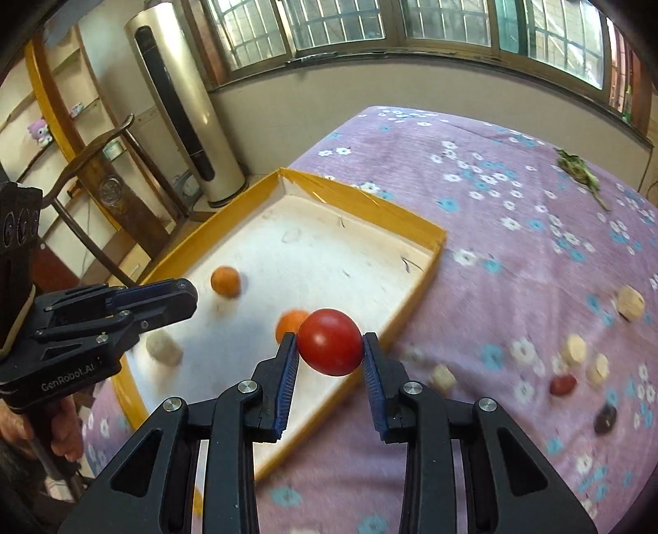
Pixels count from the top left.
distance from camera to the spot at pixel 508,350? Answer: 6.4 in
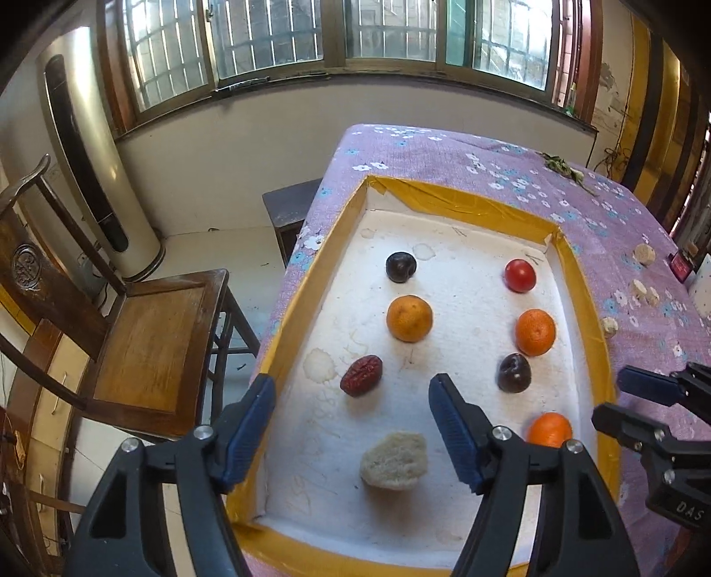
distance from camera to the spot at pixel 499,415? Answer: 6.0 in
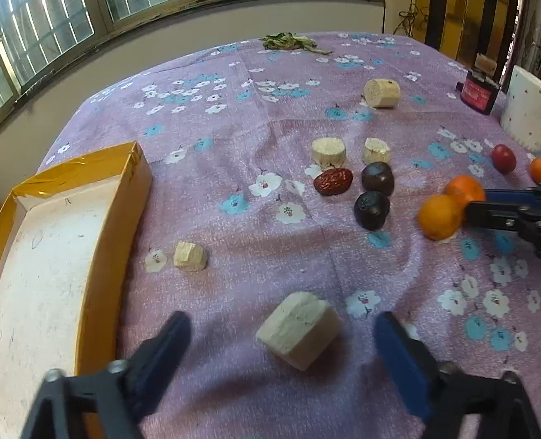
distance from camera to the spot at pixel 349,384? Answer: 4.2 in
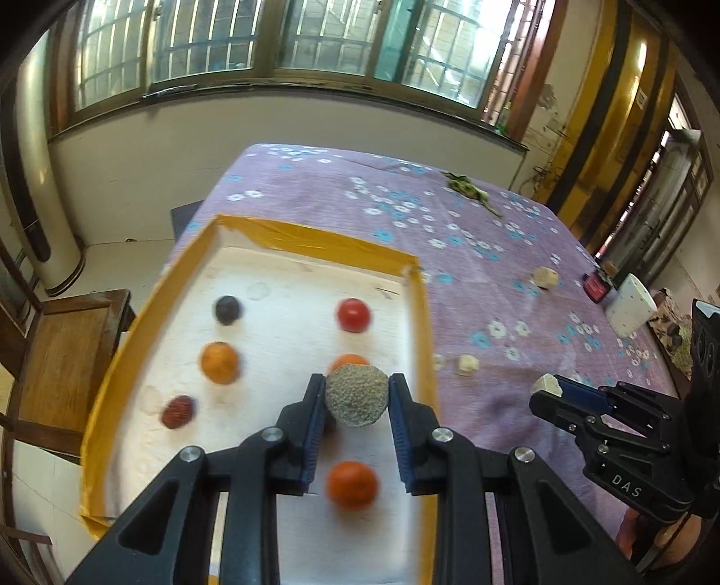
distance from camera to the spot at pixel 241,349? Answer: 8.5 in
